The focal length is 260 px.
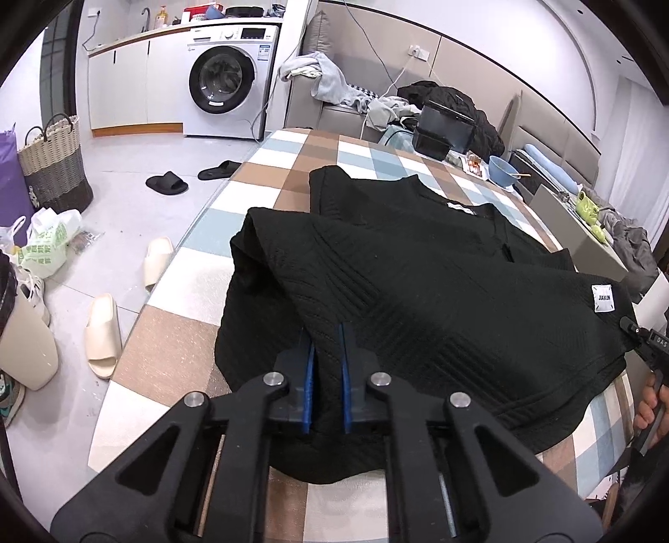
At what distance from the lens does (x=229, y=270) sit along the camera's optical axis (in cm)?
21.9

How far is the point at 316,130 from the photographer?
22.21 inches

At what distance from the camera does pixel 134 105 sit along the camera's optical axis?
5.117 feet

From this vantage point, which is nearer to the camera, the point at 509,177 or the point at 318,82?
the point at 509,177

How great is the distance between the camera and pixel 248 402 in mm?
67

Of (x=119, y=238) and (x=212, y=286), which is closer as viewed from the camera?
(x=212, y=286)

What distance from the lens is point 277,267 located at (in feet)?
0.43

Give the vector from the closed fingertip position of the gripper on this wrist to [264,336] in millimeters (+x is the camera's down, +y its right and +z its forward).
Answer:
(13, -41, 32)

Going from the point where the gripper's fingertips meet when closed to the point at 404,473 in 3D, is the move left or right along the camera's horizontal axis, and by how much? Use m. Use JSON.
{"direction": "right", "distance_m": 0.018}

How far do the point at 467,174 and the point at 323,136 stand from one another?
418 mm

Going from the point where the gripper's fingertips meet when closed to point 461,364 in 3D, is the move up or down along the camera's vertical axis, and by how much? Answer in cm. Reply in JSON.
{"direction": "down", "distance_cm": 3.7}

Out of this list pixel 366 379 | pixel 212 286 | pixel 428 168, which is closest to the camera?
pixel 366 379

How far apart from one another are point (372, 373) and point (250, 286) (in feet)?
0.38

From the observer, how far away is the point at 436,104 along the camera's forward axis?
1.02 m

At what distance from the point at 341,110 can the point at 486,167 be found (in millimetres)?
923

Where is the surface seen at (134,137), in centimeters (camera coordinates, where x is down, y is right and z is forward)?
(-114.3, -173.6, 163.5)

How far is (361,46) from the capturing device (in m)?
1.67

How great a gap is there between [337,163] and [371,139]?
4.096 feet

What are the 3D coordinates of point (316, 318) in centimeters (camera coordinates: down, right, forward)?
(2.6, -0.5, 11.8)

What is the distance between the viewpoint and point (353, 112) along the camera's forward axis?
1.41 meters

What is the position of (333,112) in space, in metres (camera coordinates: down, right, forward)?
(-0.940, 0.046, 1.410)

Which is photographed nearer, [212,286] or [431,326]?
[431,326]

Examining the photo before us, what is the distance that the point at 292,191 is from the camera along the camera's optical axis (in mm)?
333

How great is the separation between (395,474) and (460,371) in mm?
138

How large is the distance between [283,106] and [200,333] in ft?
5.66

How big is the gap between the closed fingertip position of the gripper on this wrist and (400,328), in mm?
54

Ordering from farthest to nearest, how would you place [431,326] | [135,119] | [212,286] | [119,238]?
[135,119]
[119,238]
[212,286]
[431,326]
